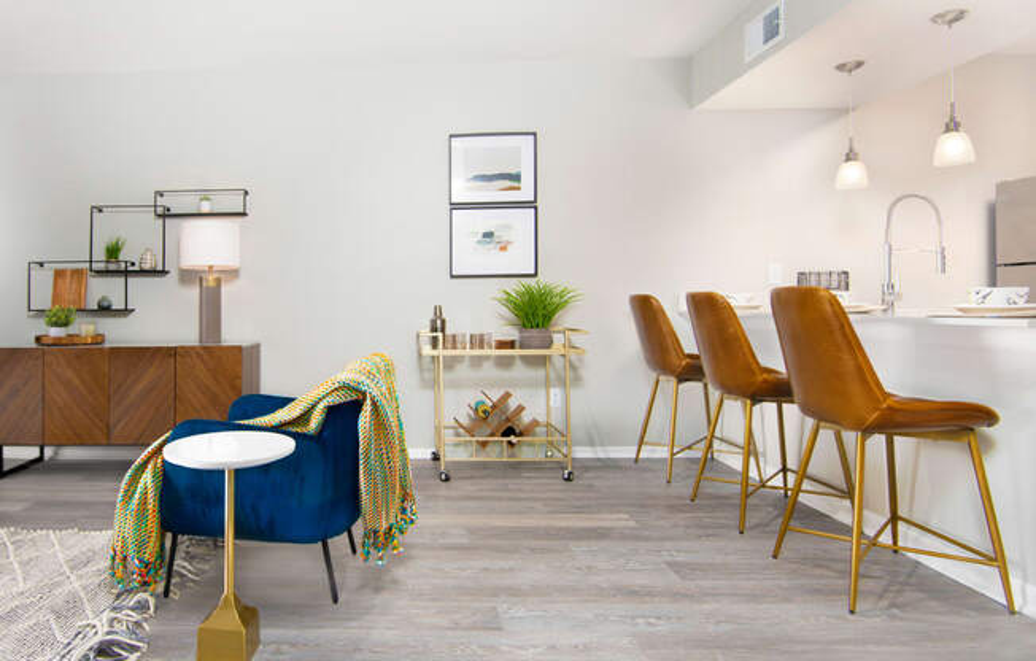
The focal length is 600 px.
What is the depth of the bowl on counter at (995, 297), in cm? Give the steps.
Edges: (969, 296), (1029, 296)
Actual size ≈ 19.9 cm
Apparent size = 1029 − 969 = 60 px
Distance = focal length × actual size / apparent size = 600 × 19.9 / 60 = 199.0 cm
